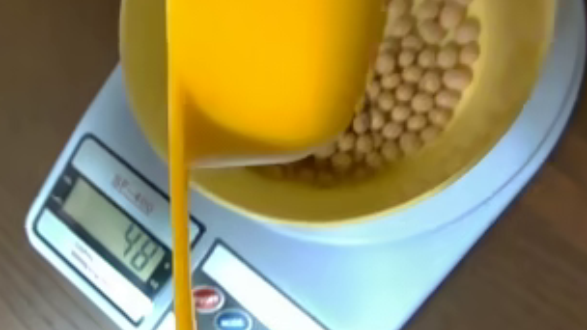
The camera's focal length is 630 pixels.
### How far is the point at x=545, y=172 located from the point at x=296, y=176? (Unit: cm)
10

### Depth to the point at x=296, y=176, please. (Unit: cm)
21

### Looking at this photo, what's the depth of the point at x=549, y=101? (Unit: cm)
21

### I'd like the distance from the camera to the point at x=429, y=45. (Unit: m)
0.22

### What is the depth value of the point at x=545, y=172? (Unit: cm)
25

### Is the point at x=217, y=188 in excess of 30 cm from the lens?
no

